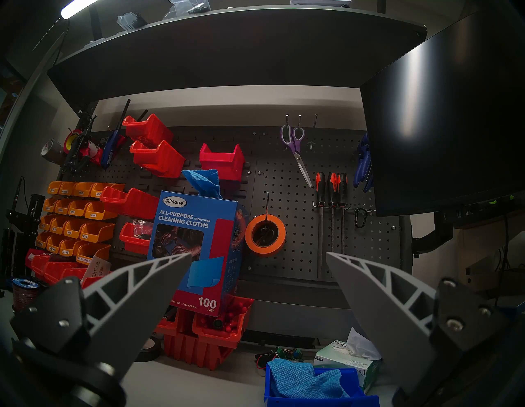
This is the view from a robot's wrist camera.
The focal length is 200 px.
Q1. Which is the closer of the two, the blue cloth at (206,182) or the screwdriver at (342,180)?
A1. The blue cloth is in front.

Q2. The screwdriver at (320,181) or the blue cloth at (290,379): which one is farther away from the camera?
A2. The screwdriver, I'd say.

